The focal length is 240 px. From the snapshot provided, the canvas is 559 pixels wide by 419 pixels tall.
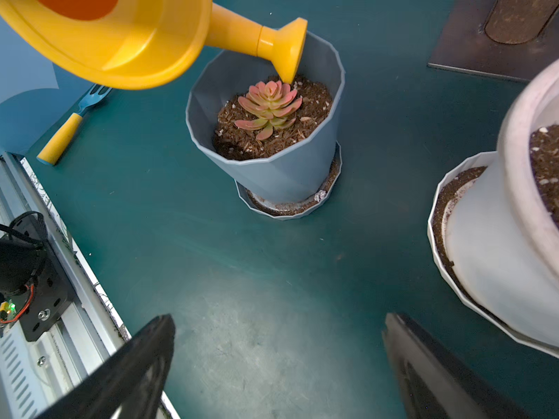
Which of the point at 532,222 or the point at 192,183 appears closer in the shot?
the point at 532,222

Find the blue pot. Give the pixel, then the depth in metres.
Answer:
(277, 177), 0.202 metres

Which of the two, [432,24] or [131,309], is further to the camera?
[432,24]

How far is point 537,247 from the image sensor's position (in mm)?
107

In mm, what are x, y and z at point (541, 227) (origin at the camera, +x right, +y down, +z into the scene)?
(116, 7, 107)

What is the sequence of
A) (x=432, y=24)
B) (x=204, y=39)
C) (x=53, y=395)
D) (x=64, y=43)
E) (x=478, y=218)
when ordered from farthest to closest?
(x=432, y=24)
(x=53, y=395)
(x=478, y=218)
(x=204, y=39)
(x=64, y=43)

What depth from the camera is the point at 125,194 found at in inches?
14.22

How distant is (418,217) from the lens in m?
0.257

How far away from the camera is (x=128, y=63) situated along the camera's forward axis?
0.121 m

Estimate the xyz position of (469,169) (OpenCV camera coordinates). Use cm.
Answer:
(20.2, -4.0, 25.2)

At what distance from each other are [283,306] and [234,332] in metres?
0.059

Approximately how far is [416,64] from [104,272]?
1.674 ft

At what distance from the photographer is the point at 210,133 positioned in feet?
0.766

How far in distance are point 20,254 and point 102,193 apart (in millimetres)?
119

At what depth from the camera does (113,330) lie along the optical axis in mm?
290

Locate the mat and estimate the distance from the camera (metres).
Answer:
(229,253), 0.291 metres

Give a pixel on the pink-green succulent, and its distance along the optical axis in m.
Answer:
(268, 105), 0.221 m

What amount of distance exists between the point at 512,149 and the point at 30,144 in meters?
0.777

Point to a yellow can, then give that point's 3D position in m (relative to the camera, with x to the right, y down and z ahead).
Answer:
[114,47], at (-0.086, -0.079, 0.116)

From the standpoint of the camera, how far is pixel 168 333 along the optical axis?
8.9 cm

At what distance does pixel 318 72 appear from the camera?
9.23 inches
